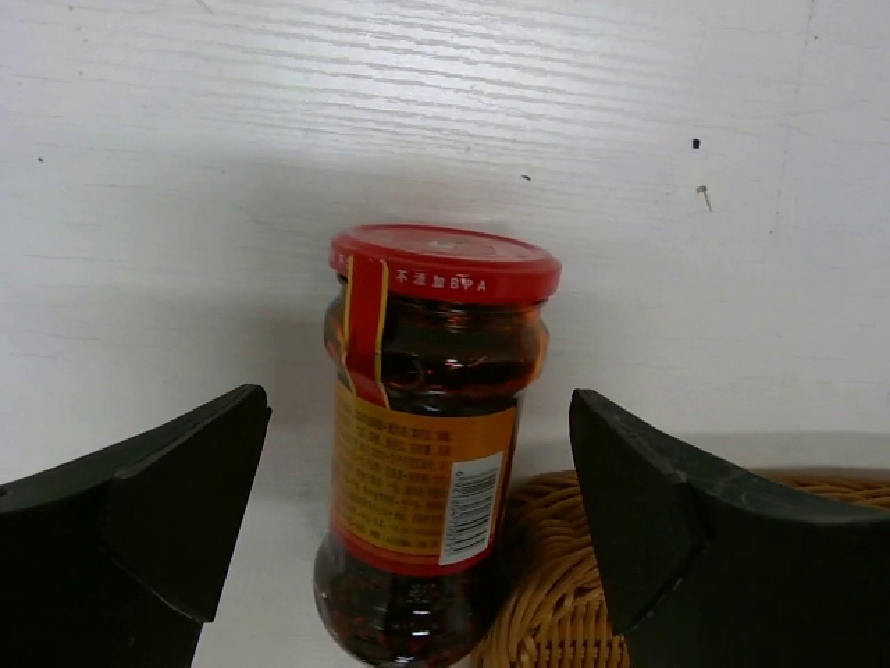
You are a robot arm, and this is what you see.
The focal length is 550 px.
To line up with the basket at (549, 613), the gripper must shift right.
